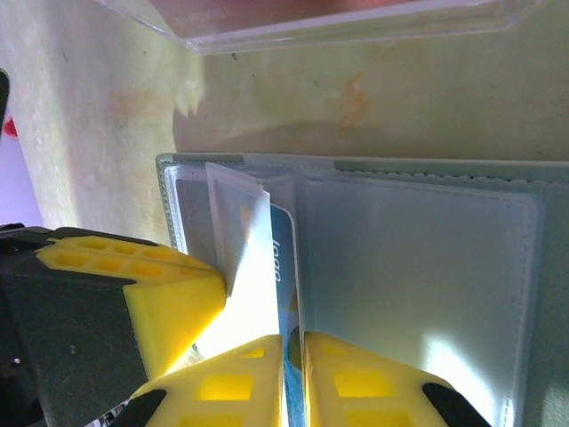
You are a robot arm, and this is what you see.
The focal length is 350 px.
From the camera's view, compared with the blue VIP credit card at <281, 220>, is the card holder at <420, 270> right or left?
Right.

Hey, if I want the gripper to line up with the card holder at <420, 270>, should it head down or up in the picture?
Up.

